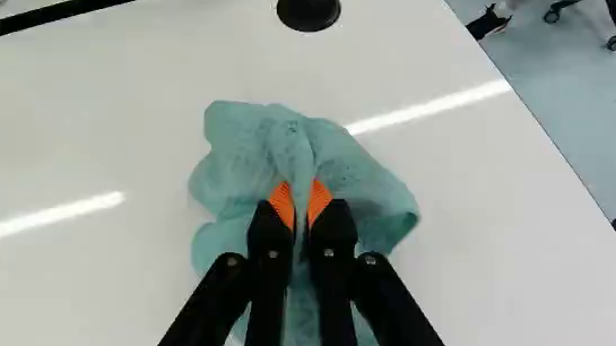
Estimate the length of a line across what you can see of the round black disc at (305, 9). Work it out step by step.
Actual size ≈ 8.9 cm
Endpoints: (276, 9), (340, 9)
Apparent size = 340 - 276 = 64 px
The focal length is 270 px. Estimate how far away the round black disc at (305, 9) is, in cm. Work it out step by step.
Depth = focal length * actual size / apparent size = 270 * 8.9 / 64 = 37.5 cm
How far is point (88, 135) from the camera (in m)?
0.30
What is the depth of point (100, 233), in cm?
25.4
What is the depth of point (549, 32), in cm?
138.7
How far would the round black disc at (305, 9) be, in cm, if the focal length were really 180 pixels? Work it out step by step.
Depth = focal length * actual size / apparent size = 180 * 8.9 / 64 = 25.0 cm
